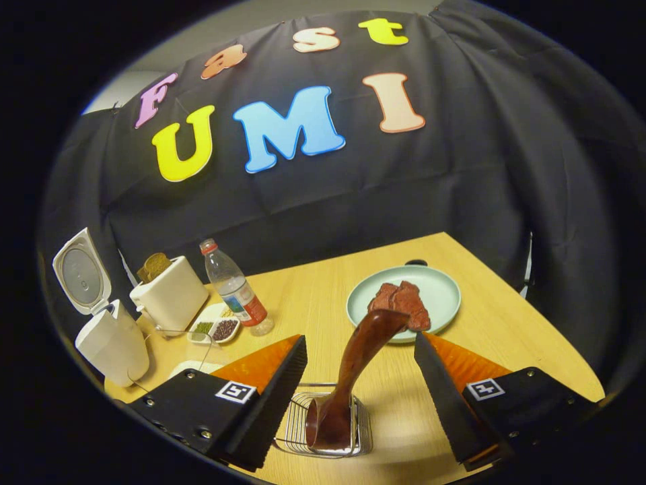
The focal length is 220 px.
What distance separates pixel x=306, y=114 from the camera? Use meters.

0.614 meters

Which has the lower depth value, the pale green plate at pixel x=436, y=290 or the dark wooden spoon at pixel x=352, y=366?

the dark wooden spoon

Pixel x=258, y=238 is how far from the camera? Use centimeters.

77.5 centimeters

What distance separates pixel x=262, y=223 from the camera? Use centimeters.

75.4 centimeters

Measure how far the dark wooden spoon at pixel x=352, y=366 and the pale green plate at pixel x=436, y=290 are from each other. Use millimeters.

296 millimeters

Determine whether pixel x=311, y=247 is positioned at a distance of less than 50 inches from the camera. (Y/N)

Y

